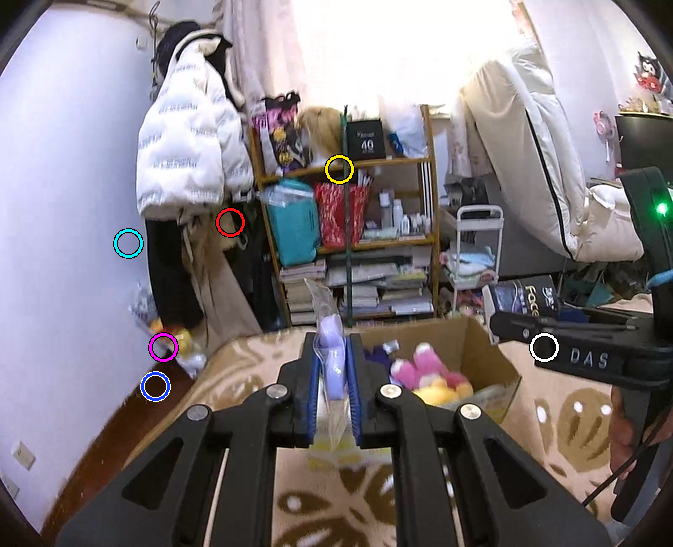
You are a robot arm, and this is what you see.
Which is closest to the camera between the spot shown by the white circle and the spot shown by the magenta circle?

The spot shown by the white circle.

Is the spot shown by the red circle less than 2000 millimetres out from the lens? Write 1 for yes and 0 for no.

1

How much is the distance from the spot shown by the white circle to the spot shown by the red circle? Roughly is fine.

1079 millimetres.

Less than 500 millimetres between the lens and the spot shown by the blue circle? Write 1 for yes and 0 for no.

0

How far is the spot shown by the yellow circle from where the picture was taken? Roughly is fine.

925 millimetres.

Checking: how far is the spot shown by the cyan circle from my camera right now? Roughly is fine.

855 millimetres.

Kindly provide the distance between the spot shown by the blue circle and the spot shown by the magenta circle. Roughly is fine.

207 millimetres.

